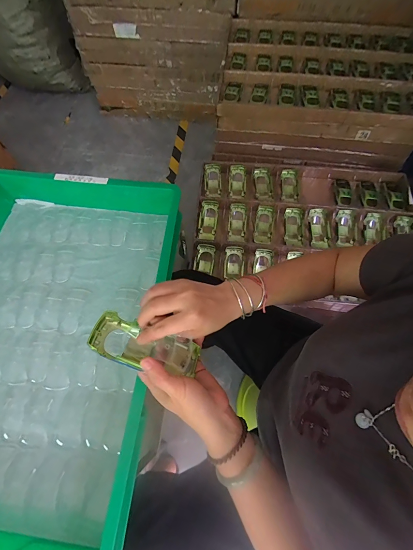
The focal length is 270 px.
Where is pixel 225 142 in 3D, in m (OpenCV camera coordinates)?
(0.065, -0.449, 0.922)

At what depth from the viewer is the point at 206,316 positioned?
310mm

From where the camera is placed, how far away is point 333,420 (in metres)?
0.253

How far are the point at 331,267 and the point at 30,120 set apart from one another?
1.711 m

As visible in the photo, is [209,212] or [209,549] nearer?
[209,549]

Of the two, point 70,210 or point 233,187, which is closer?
point 70,210

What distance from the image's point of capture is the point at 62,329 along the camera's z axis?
18.19 inches

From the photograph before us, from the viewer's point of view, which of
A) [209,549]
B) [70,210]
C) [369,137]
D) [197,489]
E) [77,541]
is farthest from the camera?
[369,137]

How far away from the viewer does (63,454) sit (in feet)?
1.287

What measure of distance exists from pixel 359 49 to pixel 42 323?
118.2cm

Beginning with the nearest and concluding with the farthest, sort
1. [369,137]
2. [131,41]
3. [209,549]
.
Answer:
1. [209,549]
2. [369,137]
3. [131,41]

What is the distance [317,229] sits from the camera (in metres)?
0.804

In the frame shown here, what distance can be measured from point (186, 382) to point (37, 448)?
0.896 feet

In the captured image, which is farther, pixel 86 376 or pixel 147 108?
pixel 147 108

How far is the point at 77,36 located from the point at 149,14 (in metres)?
0.331

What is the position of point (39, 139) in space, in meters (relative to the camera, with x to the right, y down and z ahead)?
(-0.847, -0.689, 1.385)

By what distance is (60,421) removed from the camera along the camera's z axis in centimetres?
41.0

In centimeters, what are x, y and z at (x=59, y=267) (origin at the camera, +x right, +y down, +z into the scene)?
(-27.5, -1.3, 50.8)

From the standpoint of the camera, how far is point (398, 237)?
344mm

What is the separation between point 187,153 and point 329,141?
0.686m

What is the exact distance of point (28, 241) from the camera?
53.0 centimetres

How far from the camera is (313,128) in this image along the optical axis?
0.826m

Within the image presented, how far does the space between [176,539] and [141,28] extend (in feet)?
5.058
